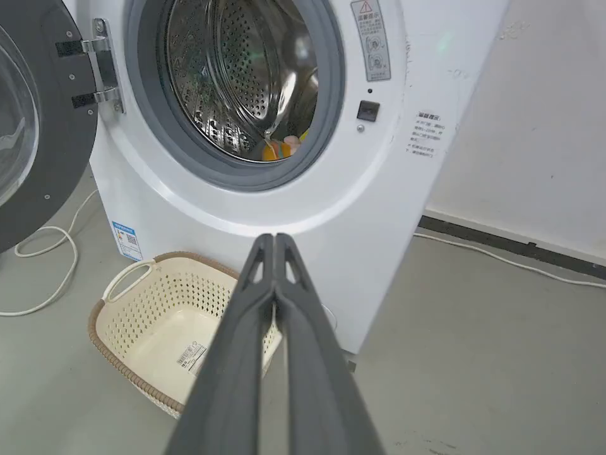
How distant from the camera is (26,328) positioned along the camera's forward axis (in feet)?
1.89

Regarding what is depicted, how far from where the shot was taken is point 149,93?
46.7 centimetres

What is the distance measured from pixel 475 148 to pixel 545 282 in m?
0.41

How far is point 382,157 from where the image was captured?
386mm

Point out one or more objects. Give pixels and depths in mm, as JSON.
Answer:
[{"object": "machine", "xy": [269, 189], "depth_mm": 485}]

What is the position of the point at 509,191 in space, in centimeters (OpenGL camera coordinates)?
(54.6, 9.5, -87.6)

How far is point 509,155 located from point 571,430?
602 millimetres

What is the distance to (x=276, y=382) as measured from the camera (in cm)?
56.0

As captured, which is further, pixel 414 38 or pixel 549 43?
pixel 549 43

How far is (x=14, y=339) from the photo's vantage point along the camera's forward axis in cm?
55.3

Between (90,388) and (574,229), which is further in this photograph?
(574,229)

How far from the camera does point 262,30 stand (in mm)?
695

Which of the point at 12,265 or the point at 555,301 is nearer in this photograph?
the point at 12,265

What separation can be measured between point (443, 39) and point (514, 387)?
2.179 ft

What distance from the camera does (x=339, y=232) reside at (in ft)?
1.51

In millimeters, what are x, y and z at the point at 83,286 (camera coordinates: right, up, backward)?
(-524, -142, -675)

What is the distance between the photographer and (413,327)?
2.380 feet

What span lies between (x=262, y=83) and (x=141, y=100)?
0.38 m
